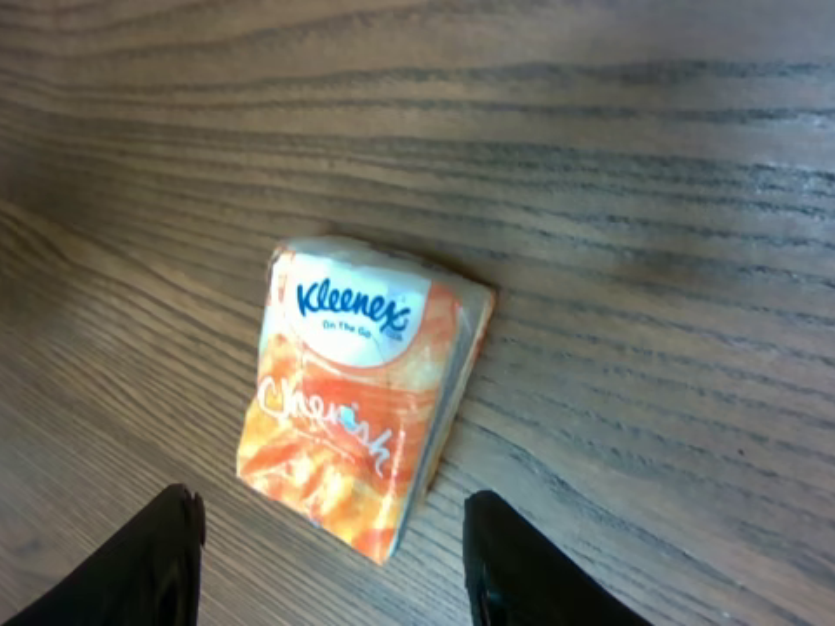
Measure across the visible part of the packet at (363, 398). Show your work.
Physical span ≈ 5.2 cm
Endpoints: (259, 361), (447, 429)
Span in pixels = √((447 - 259)² + (429 - 361)²) = 200 px
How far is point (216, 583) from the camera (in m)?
0.217
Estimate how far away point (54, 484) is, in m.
0.257
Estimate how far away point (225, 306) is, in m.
0.188
